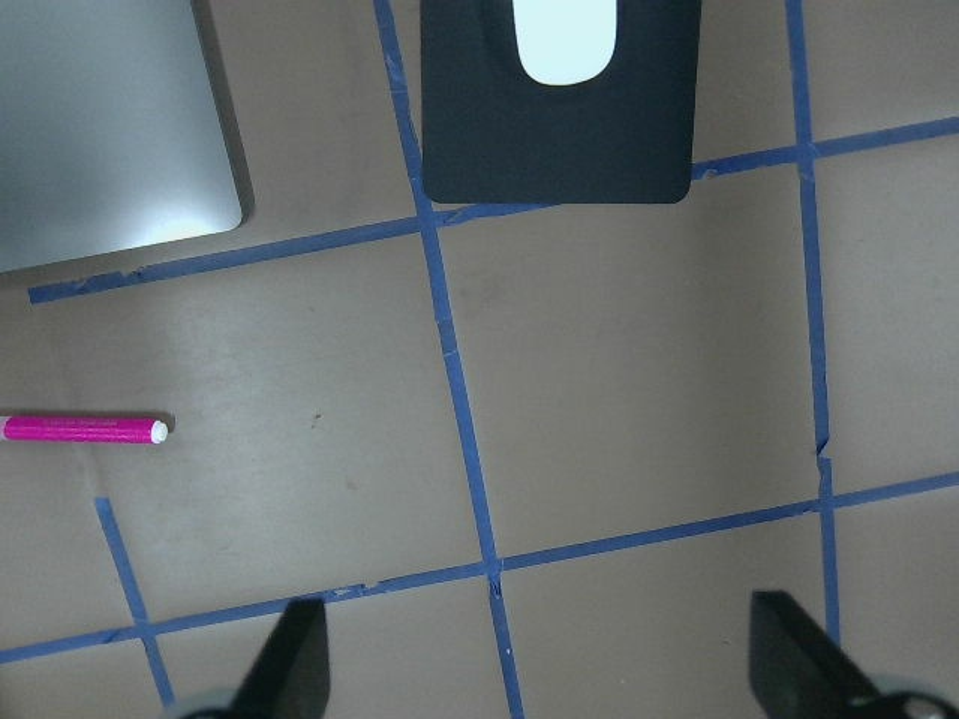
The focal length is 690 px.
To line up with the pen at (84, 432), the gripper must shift left.
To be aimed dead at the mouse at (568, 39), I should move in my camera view up.
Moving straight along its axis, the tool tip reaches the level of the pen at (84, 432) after 0.282 meters.
